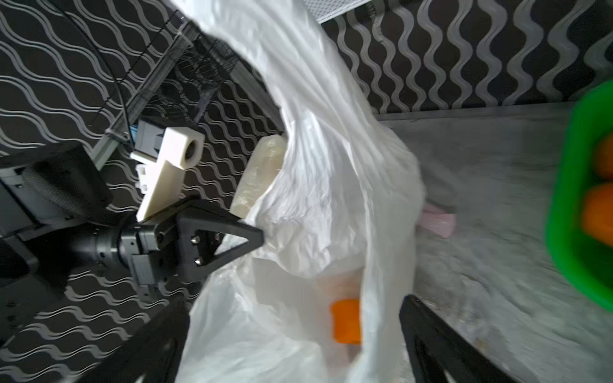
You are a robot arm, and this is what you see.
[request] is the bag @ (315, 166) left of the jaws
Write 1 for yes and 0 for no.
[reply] 0
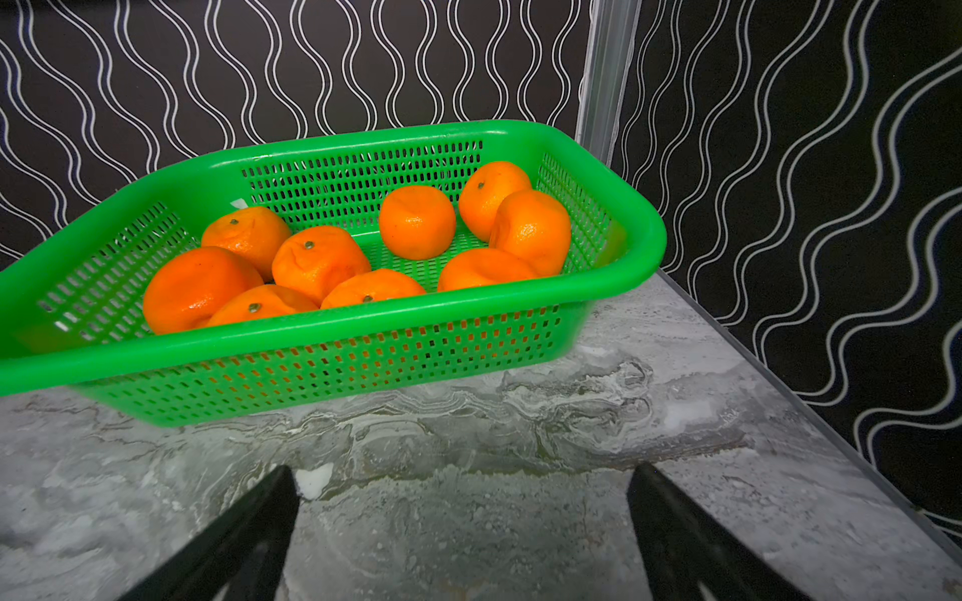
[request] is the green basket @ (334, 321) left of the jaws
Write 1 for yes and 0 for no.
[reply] 1
